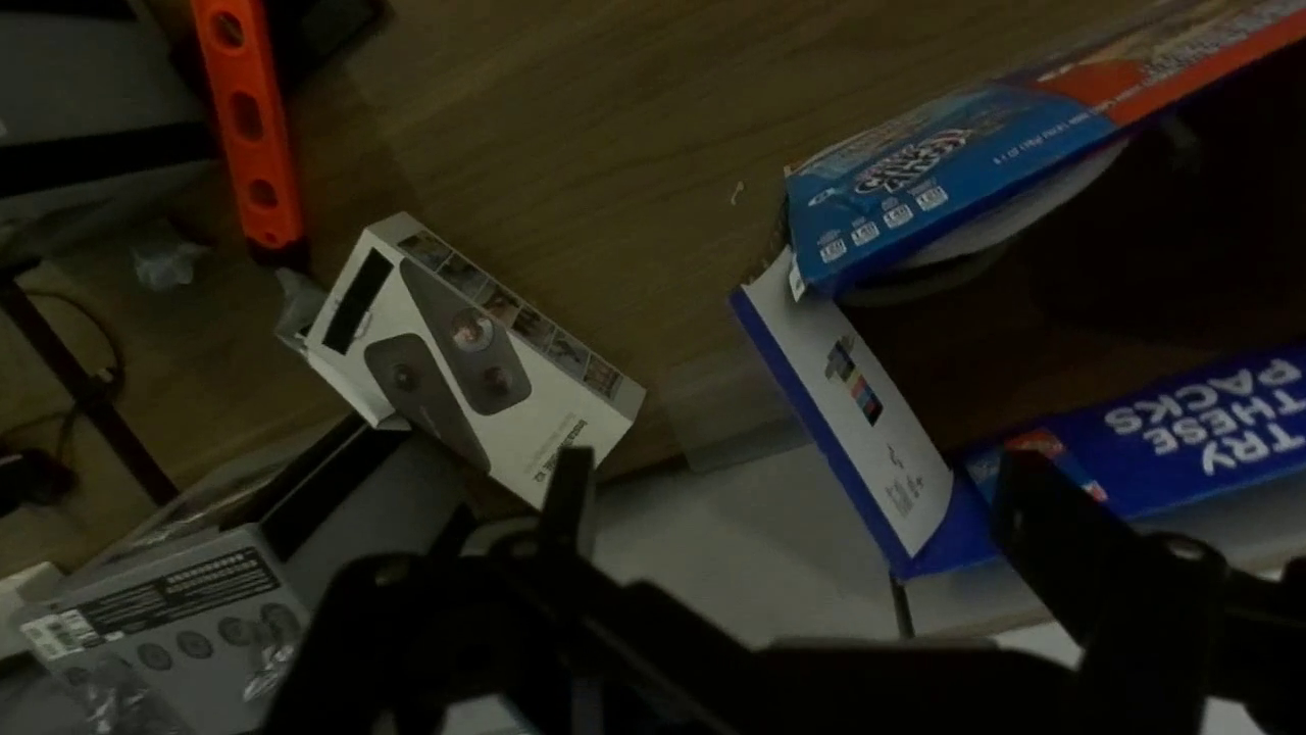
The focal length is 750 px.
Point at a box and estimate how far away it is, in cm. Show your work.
Position in the image: (442, 355)
Edges: (423, 429), (520, 297)
Size in pixels = √((520 − 423)² + (429 − 297)²) = 164 px
Actual size ≈ 12.3 cm
Depth = focal length × actual size ÷ size in pixels = 750 × 12.3 ÷ 164 = 56.2 cm
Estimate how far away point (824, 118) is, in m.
0.495
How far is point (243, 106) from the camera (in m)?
0.527
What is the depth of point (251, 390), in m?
0.652
